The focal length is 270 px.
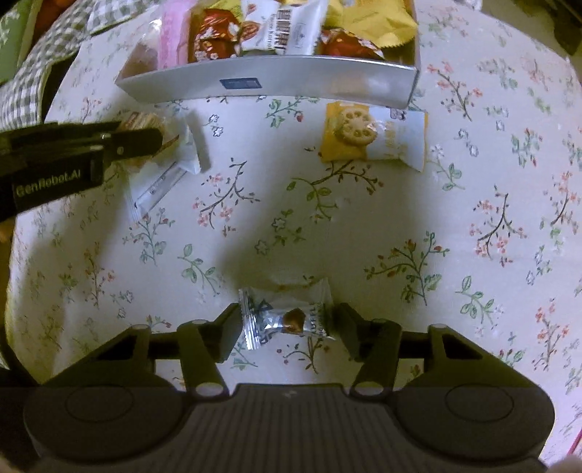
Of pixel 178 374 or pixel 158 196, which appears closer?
pixel 178 374

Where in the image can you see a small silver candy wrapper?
[287, 316]

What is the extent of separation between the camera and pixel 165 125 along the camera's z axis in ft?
0.519

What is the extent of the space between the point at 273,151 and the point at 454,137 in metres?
0.136

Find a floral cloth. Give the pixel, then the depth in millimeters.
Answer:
(400,226), 162 millimeters

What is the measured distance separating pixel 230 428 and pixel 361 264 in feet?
0.445

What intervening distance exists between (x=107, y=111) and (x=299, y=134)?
231mm

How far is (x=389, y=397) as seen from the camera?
0.052 meters

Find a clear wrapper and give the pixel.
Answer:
(159,185)

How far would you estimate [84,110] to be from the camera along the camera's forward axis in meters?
0.238

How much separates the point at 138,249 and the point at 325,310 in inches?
6.24

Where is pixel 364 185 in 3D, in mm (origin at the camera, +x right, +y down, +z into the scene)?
(50, -40, 168)

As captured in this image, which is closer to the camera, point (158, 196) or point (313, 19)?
point (313, 19)

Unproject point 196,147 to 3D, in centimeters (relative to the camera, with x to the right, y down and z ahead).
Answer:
(-7.3, -8.0, 19.9)

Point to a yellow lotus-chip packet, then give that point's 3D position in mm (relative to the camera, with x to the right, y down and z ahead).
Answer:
[370, 138], at (53, -69, 157)

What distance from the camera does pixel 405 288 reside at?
6.19 inches

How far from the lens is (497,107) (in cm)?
15.6

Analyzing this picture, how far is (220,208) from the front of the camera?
0.187m

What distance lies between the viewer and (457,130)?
0.161m

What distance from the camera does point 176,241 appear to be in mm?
193
